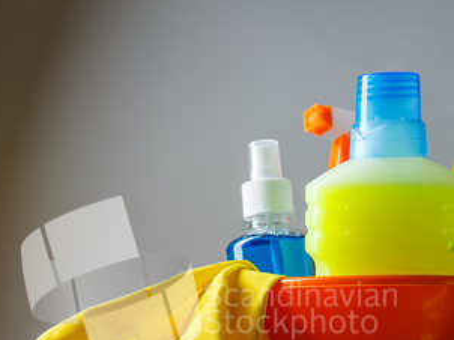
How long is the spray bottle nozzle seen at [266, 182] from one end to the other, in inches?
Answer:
around 2.4 inches
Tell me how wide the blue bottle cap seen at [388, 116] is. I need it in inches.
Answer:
Somewhere near 2.0 inches.
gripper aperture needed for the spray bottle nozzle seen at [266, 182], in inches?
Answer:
About 1.6 inches.
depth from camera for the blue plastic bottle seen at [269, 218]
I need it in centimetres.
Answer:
That's 81.4 centimetres.
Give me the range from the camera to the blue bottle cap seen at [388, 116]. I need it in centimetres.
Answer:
72.3 centimetres from the camera.
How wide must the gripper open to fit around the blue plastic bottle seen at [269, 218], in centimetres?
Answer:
6.2 centimetres wide.
